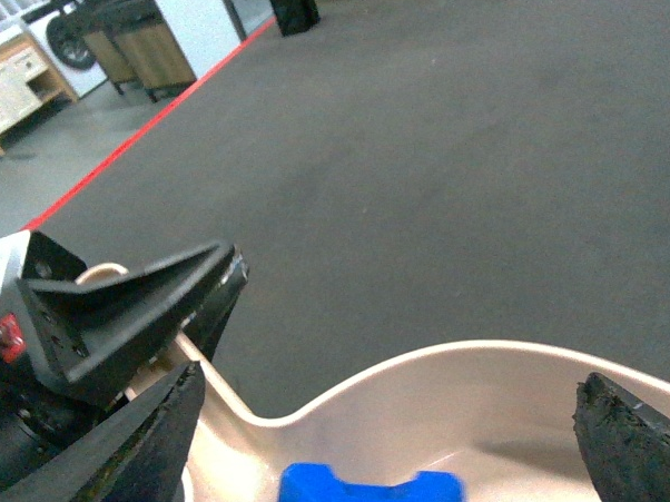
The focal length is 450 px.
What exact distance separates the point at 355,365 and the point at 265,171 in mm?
441

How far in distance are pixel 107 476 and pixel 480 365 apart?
0.423 feet

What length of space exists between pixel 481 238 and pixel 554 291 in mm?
102

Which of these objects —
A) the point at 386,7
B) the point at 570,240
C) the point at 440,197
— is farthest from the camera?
the point at 386,7

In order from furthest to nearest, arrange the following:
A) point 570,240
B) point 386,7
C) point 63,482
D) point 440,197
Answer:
point 386,7, point 440,197, point 570,240, point 63,482

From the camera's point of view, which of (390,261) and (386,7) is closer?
(390,261)

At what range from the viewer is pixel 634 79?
1.991 feet

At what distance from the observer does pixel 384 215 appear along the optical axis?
567mm

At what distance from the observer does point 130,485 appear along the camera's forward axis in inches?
2.95

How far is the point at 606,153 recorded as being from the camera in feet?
1.705

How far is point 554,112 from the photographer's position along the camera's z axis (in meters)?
0.611

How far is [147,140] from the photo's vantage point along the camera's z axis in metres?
1.022

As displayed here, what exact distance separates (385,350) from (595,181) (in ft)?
1.007

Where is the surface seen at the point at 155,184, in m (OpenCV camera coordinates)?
(-0.338, -0.126, 0.854)

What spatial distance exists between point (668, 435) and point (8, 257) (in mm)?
223

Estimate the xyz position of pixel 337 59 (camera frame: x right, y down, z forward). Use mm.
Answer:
(7, -437, 1028)

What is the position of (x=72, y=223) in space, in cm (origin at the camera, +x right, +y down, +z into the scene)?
(-48.9, -5.2, 84.8)

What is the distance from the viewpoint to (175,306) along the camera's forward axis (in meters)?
0.181

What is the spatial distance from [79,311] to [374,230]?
39.6cm

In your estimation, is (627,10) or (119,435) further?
(627,10)

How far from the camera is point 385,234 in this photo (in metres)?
0.537

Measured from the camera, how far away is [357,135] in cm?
74.3

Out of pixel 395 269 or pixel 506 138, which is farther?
pixel 506 138
